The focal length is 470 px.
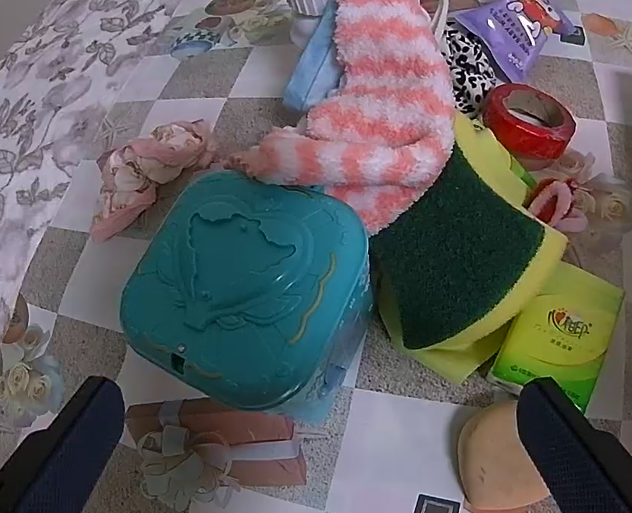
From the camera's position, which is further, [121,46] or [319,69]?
[121,46]

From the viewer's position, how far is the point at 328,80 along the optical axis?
0.221 metres

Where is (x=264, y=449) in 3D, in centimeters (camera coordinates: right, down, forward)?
(-2.5, 9.3, 21.0)

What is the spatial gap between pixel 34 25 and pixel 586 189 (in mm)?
694

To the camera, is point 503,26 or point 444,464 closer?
point 444,464

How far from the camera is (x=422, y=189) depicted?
0.187 m

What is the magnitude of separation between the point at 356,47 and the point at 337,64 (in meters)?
0.023

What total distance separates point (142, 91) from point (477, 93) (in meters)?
0.269

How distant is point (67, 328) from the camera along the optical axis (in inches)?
10.52

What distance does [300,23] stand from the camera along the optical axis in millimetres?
230

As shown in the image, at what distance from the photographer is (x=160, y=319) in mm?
155

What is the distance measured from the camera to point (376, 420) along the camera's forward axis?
20.6 centimetres

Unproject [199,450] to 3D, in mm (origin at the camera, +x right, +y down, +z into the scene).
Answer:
(-59, 98, 216)

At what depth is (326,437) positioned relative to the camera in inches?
8.16

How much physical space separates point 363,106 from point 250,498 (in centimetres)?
18.7

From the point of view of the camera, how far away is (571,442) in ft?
0.254

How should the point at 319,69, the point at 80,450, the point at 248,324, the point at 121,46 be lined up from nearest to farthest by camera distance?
the point at 80,450, the point at 248,324, the point at 319,69, the point at 121,46

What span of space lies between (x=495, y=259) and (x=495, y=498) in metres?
0.104

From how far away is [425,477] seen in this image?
18.9cm

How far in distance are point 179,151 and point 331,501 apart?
0.215 metres

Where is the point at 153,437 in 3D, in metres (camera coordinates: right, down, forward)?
(-0.086, 0.096, 0.223)

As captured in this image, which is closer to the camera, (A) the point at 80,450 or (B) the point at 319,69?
(A) the point at 80,450

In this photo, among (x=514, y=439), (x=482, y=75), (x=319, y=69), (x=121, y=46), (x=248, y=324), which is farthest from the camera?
(x=121, y=46)
